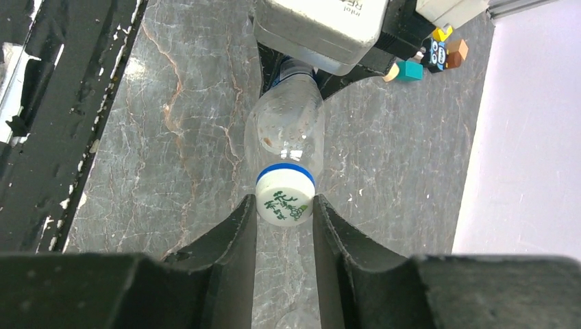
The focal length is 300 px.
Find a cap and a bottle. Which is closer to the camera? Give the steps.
Cap: pixel (285, 181), depth ≈ 14.0 cm
Bottle: pixel (285, 121), depth ≈ 16.5 cm
Comparison: 14.0 < 16.5
Answer: cap
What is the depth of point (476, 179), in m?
0.683
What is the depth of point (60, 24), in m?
0.234
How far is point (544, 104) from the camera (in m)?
0.625
